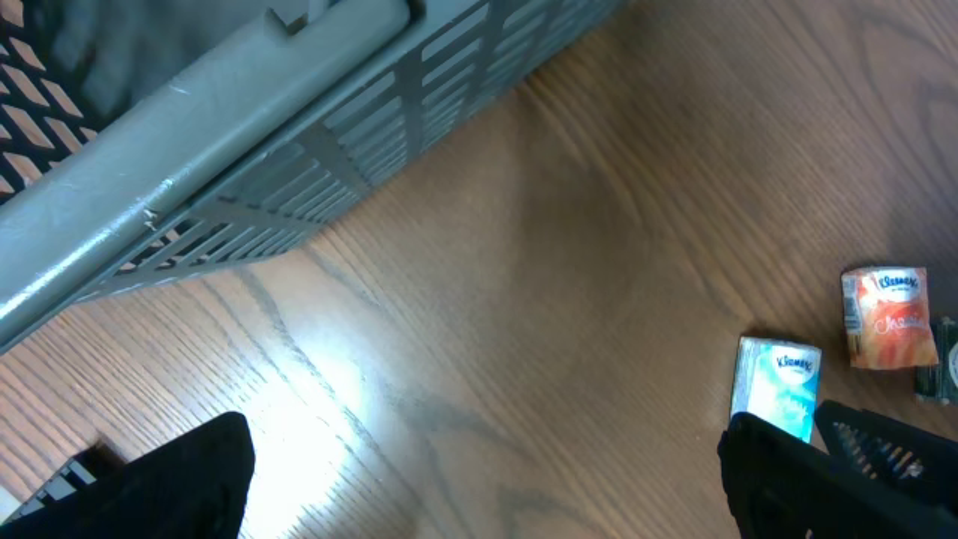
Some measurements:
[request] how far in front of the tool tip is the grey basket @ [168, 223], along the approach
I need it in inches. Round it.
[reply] Around 2 inches.
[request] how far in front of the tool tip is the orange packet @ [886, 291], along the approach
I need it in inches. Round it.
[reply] Around 10 inches.
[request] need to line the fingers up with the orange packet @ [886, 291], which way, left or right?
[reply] Right.
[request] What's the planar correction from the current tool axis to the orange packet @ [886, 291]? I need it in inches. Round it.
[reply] 12 inches to the right, 4 inches down.
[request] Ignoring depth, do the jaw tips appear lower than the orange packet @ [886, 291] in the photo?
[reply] Yes.
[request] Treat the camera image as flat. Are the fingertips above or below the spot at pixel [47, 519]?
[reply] Above.
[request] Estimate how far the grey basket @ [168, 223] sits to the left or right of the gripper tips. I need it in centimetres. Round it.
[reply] 8 centimetres to the left.
